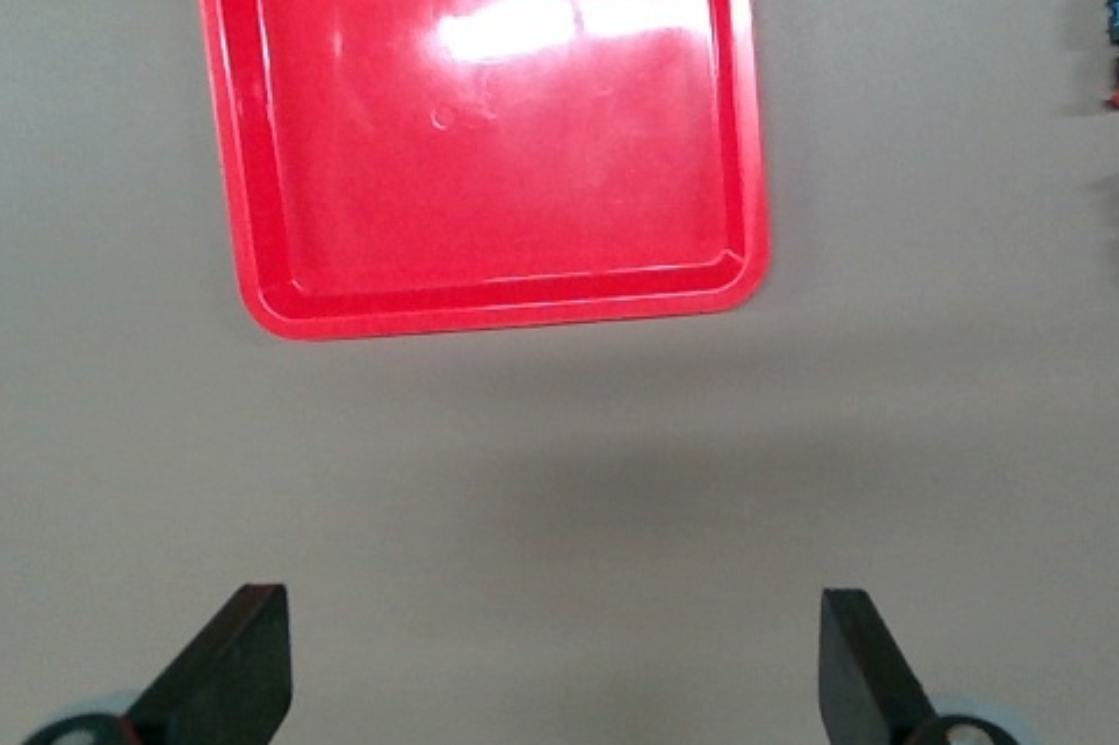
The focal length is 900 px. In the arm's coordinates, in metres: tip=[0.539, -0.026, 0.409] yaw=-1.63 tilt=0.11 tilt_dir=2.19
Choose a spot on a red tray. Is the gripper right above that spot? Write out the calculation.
Red tray: pixel (485, 87)
Going straight down, the gripper lands at: (656, 260)
Offset right in the image ≈ -0.107 m
Offset up in the image ≈ 0.110 m
Image right, in the arm's axes = (cos(yaw), sin(yaw)) = (cos(-1.63), sin(-1.63)) = (-0.059, -0.998)
Image up, in the arm's axes = (-sin(yaw), cos(yaw)) = (0.998, -0.059)
Move = offset right · image right + offset up · image up = -0.107 · (-0.059, -0.998) + 0.110 · (0.998, -0.059) = (0.116, 0.100) m
Goal = tip + move = (0.539, -0.026) + (0.116, 0.100) = (0.655, 0.074) m
Length of the move = √(0.116² + 0.100²) = 0.153 m
Lined up (within 0.02 m)? 0.153 ≥ 0.02, so no
